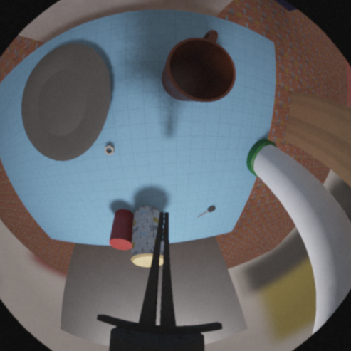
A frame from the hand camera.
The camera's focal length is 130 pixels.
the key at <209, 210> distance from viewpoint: 321 millimeters
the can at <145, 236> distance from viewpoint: 212 millimeters
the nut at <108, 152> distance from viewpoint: 200 millimeters
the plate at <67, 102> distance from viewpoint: 137 millimeters
